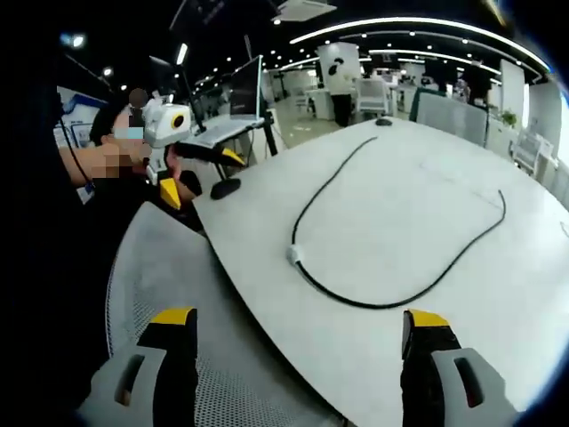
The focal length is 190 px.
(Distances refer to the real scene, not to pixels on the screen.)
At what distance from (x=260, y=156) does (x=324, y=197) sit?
1.883 m

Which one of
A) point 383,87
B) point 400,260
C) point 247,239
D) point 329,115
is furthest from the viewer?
point 329,115

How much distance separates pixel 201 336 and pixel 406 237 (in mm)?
358

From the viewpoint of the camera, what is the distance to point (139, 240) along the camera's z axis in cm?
22.8

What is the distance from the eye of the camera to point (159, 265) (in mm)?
237

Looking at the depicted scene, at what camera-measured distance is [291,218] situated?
39.4 centimetres

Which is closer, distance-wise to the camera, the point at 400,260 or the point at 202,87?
the point at 400,260

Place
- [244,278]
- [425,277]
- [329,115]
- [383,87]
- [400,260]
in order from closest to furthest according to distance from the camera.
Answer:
[425,277] < [400,260] < [244,278] < [383,87] < [329,115]

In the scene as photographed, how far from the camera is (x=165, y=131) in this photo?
0.223 m

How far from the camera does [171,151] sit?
0.884 feet

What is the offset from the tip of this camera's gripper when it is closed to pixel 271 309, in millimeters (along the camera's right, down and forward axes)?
(-35, 66, 125)

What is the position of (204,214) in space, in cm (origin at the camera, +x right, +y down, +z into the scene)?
(-24.4, -1.7, 47.7)

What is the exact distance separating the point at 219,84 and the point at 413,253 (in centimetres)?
558.5

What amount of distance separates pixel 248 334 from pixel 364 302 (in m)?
0.171

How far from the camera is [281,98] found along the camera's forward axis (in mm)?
4861

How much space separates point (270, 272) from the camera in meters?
0.301

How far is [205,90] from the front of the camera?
3.804 m

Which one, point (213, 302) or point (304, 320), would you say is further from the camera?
point (213, 302)

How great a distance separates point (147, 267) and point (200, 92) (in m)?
5.570

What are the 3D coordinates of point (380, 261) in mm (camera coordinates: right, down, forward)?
(138, 65, 272)

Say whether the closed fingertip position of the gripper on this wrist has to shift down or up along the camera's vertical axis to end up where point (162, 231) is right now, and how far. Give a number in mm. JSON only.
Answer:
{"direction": "up", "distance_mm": 42}

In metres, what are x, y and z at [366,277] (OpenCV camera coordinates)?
(0.110, 0.085, 0.258)

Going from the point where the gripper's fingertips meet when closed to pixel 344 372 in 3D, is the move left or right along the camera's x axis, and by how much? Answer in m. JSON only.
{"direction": "right", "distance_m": 0.057}

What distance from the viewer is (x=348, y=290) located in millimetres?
250

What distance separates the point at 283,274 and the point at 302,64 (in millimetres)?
6230

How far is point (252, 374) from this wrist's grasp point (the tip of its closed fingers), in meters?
0.148

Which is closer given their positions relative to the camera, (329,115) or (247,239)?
(247,239)
